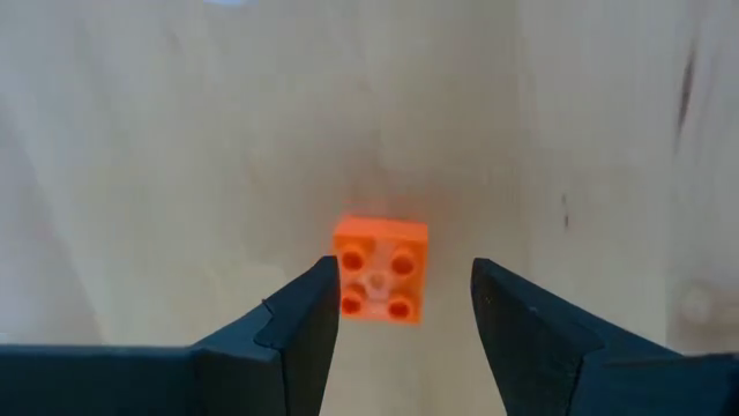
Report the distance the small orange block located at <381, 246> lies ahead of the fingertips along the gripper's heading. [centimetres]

0.9 cm or so.

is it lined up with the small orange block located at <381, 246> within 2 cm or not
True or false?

true

